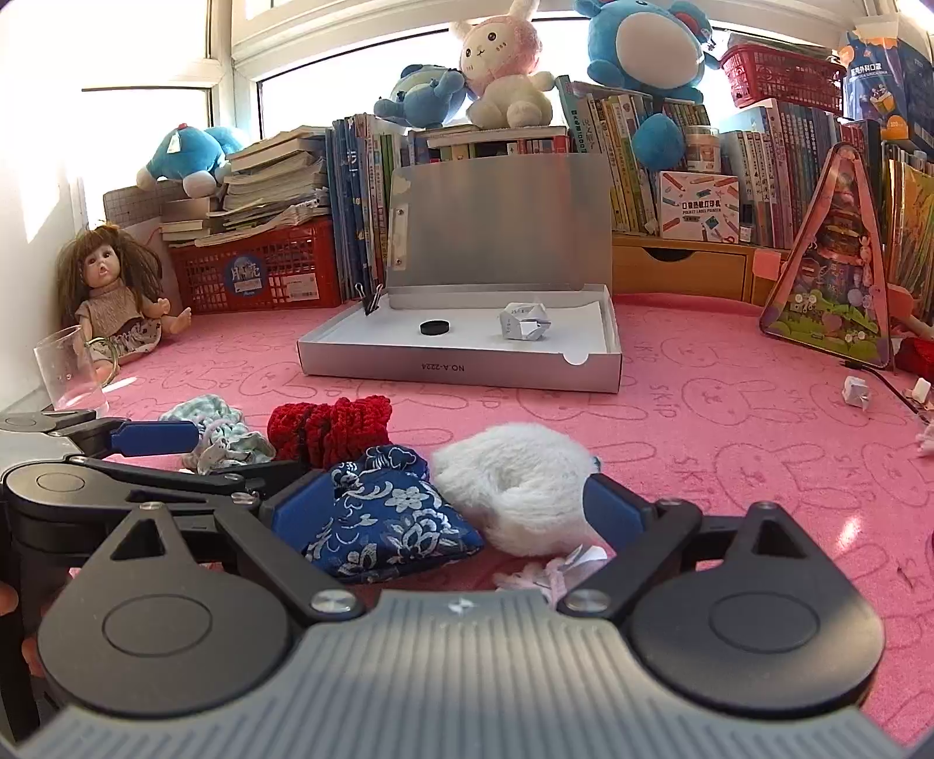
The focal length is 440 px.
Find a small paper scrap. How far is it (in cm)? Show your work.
Pixel: (520, 320)
Edge pixels: (500, 321), (550, 321)
Apparent size = 550 - 500 = 50 px
Real size ≈ 5.2 cm
Depth = focal length * real size / apparent size = 440 * 5.2 / 50 = 45.8 cm
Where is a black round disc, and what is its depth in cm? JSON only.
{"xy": [436, 325], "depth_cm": 49.8}
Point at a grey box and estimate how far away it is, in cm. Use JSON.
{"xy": [478, 227], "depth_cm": 57.7}
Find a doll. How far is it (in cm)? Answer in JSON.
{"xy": [108, 278], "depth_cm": 49.0}
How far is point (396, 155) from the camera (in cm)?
59.1
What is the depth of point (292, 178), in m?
0.590
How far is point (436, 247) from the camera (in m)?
0.595
